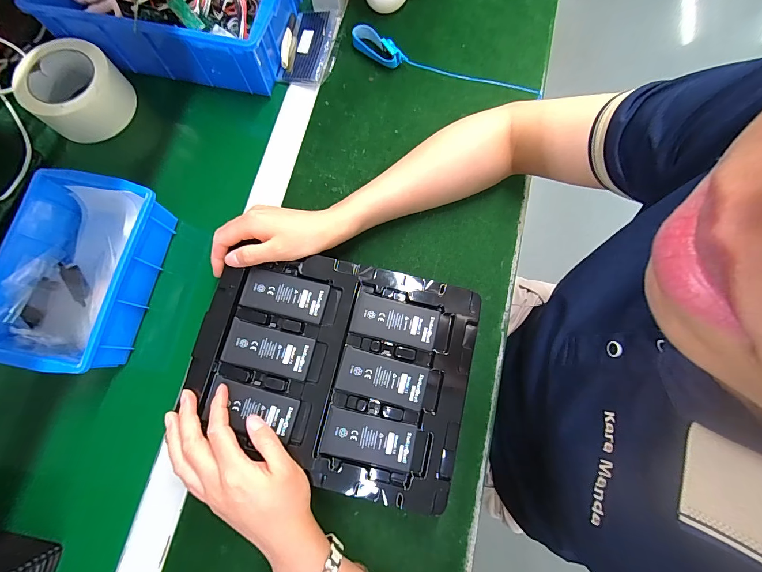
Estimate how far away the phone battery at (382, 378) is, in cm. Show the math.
Endpoints: (339, 366), (425, 391)
Physical span ~ 8.9 cm
Span in pixels = sqrt((425 - 339)**2 + (391 - 366)**2) = 90 px
Focal length ~ 340 px
Distance from the camera = focal length * physical span / span in pixels = 340 * 8.9 / 90 = 33.6 cm
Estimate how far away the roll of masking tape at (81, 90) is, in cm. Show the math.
Endpoints: (26, 53), (126, 128)
Physical span ~ 15.8 cm
Span in pixels = sqrt((126 - 26)**2 + (128 - 53)**2) = 125 px
Distance from the camera = focal length * physical span / span in pixels = 340 * 15.8 / 125 = 43.0 cm
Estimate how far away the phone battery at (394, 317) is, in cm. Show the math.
Endpoints: (353, 310), (436, 331)
Physical span ~ 8.9 cm
Span in pixels = sqrt((436 - 353)**2 + (331 - 310)**2) = 86 px
Distance from the camera = focal length * physical span / span in pixels = 340 * 8.9 / 86 = 35.2 cm
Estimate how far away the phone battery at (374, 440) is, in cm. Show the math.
Endpoints: (323, 429), (413, 451)
Physical span ~ 8.9 cm
Span in pixels = sqrt((413 - 323)**2 + (451 - 429)**2) = 93 px
Distance from the camera = focal length * physical span / span in pixels = 340 * 8.9 / 93 = 32.5 cm
